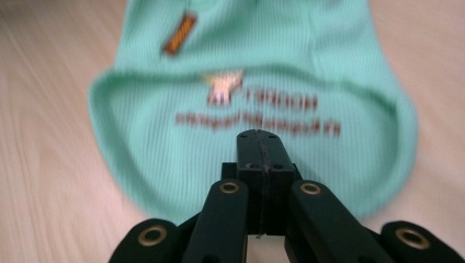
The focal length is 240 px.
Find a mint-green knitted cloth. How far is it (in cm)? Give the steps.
Location: (276, 68)
Edge pixels: (90, 111), (414, 111)
Apparent size = 414 - 90 = 324 px
Actual size ≈ 19.8 cm
Distance = focal length · actual size / apparent size = 240 · 19.8 / 324 = 14.7 cm
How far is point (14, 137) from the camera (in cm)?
15.6
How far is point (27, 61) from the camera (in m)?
0.186
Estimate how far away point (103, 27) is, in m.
0.194
